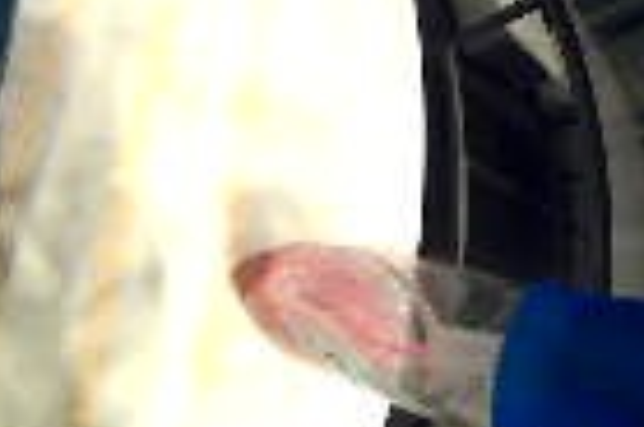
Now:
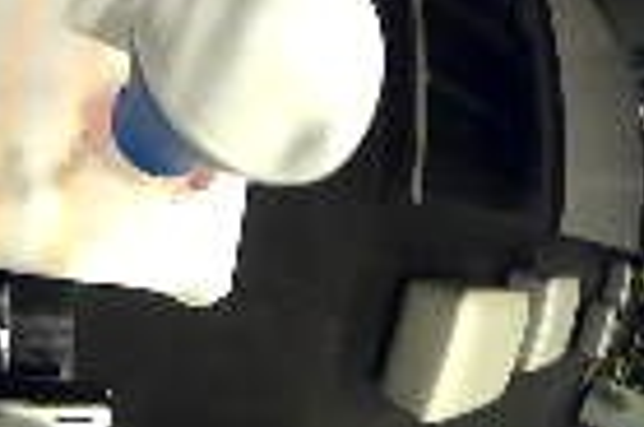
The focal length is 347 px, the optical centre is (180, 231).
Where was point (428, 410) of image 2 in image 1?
out of view
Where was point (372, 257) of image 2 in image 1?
hidden
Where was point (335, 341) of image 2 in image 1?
out of view
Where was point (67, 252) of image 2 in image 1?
out of view
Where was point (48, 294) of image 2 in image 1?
hidden
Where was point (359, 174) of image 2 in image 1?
hidden
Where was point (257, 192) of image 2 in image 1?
hidden
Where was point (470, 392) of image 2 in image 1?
out of view
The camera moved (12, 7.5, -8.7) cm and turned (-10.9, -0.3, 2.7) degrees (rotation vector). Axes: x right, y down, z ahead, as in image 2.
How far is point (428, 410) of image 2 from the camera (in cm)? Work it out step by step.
Same point in image 1: out of view, so can't triangulate
Depth ≈ 93.2 cm
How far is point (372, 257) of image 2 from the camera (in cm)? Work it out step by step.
Same point in image 1: hidden, so can't triangulate
Depth ≈ 116.5 cm
